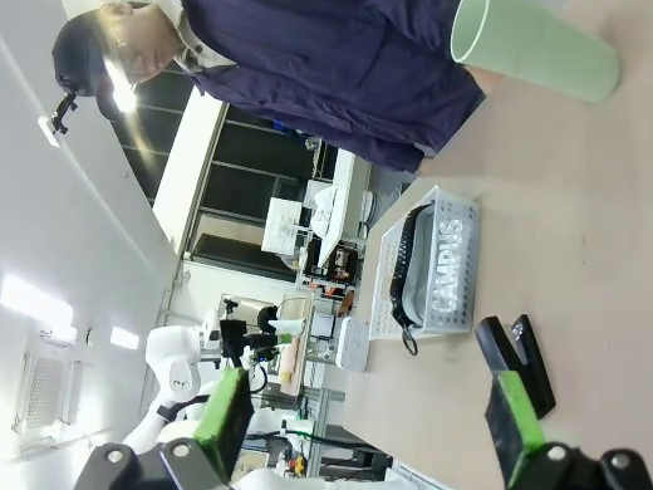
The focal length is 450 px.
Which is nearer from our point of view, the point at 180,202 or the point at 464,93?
the point at 464,93

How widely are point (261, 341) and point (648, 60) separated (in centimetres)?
94.2

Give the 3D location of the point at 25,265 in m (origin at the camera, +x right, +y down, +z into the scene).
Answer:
(-1.890, 0.135, 2.419)

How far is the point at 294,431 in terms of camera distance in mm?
2369

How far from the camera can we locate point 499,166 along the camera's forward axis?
605mm

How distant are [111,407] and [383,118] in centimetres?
434.4

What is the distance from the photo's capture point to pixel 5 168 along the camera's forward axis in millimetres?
2077

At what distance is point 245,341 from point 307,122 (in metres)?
0.512

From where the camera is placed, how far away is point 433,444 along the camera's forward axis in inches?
24.63

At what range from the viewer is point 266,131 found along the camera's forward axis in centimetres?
646.2

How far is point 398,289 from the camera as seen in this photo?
644 mm

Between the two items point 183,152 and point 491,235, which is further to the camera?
point 183,152

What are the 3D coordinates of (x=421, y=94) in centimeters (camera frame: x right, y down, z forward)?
(17.0, -27.2, 77.9)

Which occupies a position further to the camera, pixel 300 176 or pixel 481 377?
pixel 300 176

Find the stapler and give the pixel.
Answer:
(520, 362)

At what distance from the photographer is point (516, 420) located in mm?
105

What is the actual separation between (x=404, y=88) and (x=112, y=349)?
418.7cm

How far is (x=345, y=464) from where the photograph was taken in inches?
98.28
